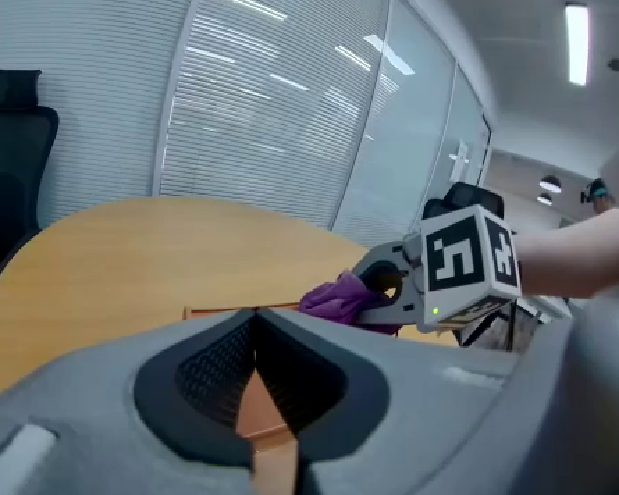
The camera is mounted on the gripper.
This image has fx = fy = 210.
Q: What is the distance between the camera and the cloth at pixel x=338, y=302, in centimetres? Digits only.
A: 25.5
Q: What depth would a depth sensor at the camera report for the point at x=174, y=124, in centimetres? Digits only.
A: 65.8
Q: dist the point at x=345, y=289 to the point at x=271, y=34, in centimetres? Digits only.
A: 111.8
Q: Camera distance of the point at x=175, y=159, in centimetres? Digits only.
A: 73.5
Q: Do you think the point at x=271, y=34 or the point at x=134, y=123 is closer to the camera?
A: point at x=134, y=123
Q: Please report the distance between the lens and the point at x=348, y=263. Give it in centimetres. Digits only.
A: 68.3
